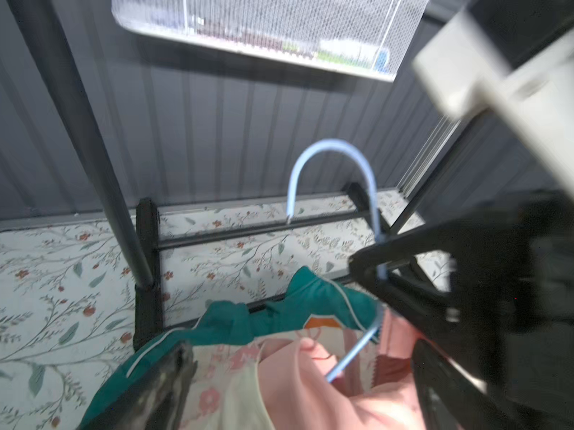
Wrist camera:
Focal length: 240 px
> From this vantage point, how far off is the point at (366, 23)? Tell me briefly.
34.0 cm from the camera.
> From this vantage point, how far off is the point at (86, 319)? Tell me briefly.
39.0 cm from the camera.
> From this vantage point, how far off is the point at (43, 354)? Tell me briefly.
35.2 cm from the camera.
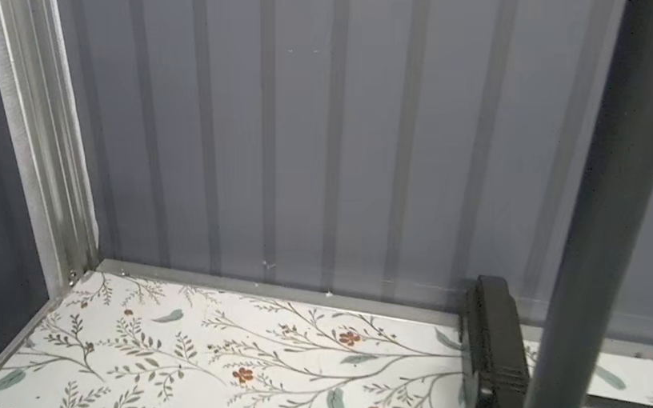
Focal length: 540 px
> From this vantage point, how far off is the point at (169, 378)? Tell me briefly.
38.5 cm from the camera.
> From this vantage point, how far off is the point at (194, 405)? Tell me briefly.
36.9 cm from the camera.
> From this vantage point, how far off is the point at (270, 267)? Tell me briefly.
52.3 cm from the camera.
